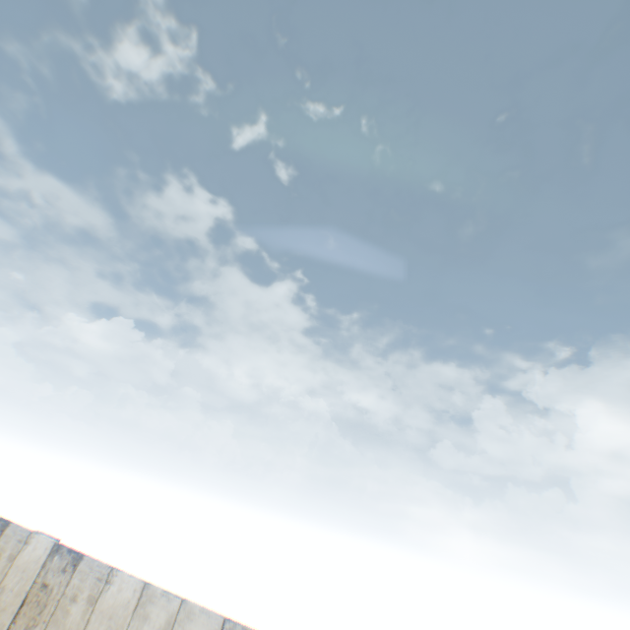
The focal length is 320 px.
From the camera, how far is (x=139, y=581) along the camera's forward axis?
789cm

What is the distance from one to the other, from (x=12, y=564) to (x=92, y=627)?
390 cm

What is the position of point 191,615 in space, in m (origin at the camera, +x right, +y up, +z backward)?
(-2.79, -6.78, -7.11)

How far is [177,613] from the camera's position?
23.7 ft

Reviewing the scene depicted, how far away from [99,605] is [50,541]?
2917 mm

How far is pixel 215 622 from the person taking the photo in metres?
6.89

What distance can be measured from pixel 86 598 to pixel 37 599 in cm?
163

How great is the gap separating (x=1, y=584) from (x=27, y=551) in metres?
0.86

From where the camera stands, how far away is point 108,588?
8.02 metres

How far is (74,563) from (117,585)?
178 centimetres

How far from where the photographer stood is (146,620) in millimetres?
7332

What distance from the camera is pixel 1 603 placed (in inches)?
341

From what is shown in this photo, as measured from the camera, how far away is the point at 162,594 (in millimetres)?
7547

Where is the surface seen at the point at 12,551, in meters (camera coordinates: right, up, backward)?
(-9.16, -7.16, -9.53)

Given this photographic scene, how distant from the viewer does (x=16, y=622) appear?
8250 millimetres

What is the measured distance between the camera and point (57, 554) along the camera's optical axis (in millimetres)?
9008

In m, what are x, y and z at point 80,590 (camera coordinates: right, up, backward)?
(-6.13, -7.18, -8.22)

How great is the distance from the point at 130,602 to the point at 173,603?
1255 mm
